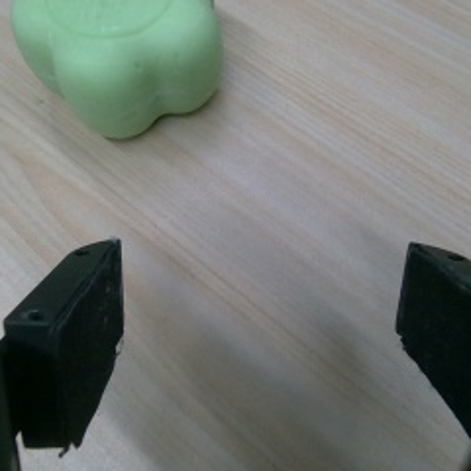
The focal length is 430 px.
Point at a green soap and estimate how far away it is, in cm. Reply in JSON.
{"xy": [126, 53], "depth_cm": 11.7}
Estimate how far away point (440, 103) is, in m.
0.149
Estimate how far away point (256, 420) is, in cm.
11.9
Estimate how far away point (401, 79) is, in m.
0.152
